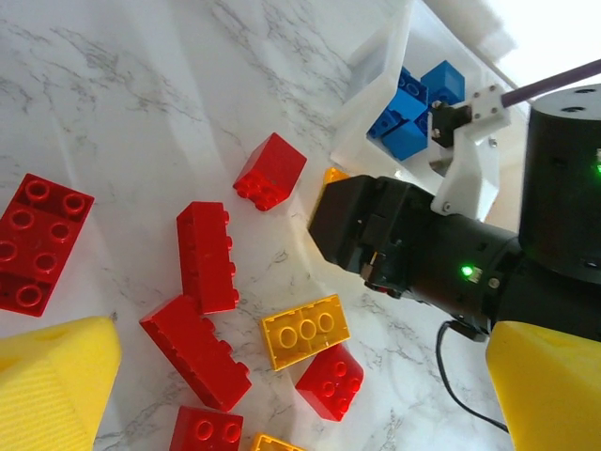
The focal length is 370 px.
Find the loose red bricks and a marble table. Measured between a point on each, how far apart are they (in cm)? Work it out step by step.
Loose red bricks: at (208, 258), depth ~ 20.5 cm
Marble table: at (113, 113), depth ~ 22.9 cm
Difference across the image ~ 11.1 cm
Depth difference = 22.9 - 20.5 = 2.4 cm
Total distance = sqrt(difference across the image**2 + depth difference**2) = sqrt(11.1**2 + 2.4**2) = 11.4 cm
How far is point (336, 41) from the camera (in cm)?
38.1
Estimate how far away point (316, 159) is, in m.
0.32
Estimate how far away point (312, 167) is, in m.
0.31
